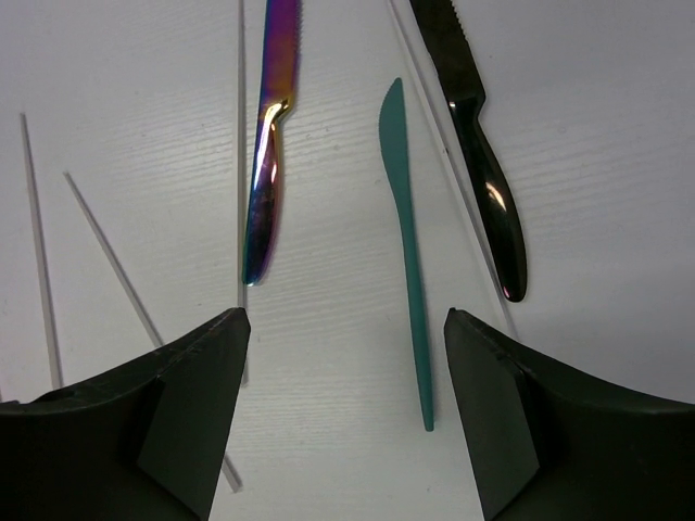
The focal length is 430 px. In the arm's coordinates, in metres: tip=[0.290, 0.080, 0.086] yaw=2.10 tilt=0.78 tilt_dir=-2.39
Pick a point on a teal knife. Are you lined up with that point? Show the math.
Teal knife: at (411, 250)
Where the gripper would land if lowered straight down: (381, 280)
Offset right in the image ≈ 0.016 m
Offset up in the image ≈ 0.017 m
Image right, in the arm's axes = (cos(yaw), sin(yaw)) = (cos(2.10), sin(2.10)) = (-0.505, 0.863)
Image up, in the arm's axes = (-sin(yaw), cos(yaw)) = (-0.863, -0.505)
Move = offset right * image right + offset up * image up = 0.016 * (-0.505, 0.863) + 0.017 * (-0.863, -0.505) = (-0.023, 0.005) m
Goal = tip + move = (0.290, 0.080) + (-0.023, 0.005) = (0.267, 0.085) m
Length of the move = sqrt((-0.023)^2 + 0.005^2) = 0.024 m
Lined up (within 0.02 m)? 0.024 >= 0.02, so no
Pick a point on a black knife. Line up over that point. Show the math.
Black knife: at (483, 163)
Where the gripper would land if lowered straight down: (381, 280)
Offset right in the image ≈ 0.052 m
Offset up in the image ≈ 0.061 m
Image right, in the arm's axes = (cos(yaw), sin(yaw)) = (cos(2.10), sin(2.10)) = (-0.505, 0.863)
Image up, in the arm's axes = (-sin(yaw), cos(yaw)) = (-0.863, -0.505)
Move = offset right * image right + offset up * image up = 0.052 * (-0.505, 0.863) + 0.061 * (-0.863, -0.505) = (-0.079, 0.014) m
Goal = tip + move = (0.290, 0.080) + (-0.079, 0.014) = (0.211, 0.094) m
Length of the move = sqrt((-0.079)^2 + 0.014^2) = 0.080 m
Lined up before the move (within 0.02 m)? 0.080 >= 0.02, so no
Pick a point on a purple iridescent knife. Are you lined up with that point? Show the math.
Purple iridescent knife: at (272, 141)
Where the gripper would land if lowered straight down: (381, 280)
Offset right in the image ≈ -0.060 m
Offset up in the image ≈ 0.077 m
Image right, in the arm's axes = (cos(yaw), sin(yaw)) = (cos(2.10), sin(2.10)) = (-0.505, 0.863)
Image up, in the arm's axes = (-sin(yaw), cos(yaw)) = (-0.863, -0.505)
Move = offset right * image right + offset up * image up = -0.060 * (-0.505, 0.863) + 0.077 * (-0.863, -0.505) = (-0.036, -0.091) m
Goal = tip + move = (0.290, 0.080) + (-0.036, -0.091) = (0.254, -0.011) m
Length of the move = sqrt((-0.036)^2 + (-0.091)^2) = 0.098 m
Lined up (within 0.02 m)? 0.098 >= 0.02, so no
